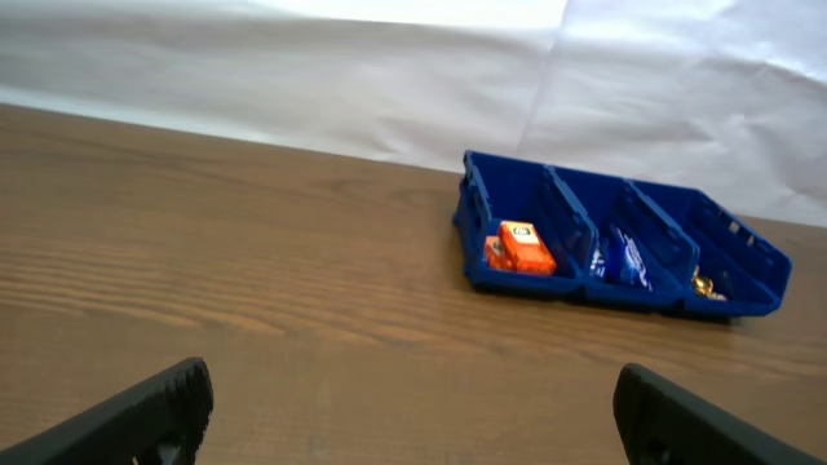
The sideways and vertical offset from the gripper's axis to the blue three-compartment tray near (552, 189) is 13.3 cm right and 8.2 cm down.
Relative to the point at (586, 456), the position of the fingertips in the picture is higher.
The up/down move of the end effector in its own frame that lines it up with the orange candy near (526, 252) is 11.2 cm down.
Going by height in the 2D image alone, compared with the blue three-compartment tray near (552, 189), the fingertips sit lower.
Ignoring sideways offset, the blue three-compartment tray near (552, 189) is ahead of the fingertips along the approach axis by 35.6 cm.
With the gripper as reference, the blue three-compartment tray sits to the right.
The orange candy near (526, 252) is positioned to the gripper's right.
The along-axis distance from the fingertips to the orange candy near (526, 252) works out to 27.1 cm.
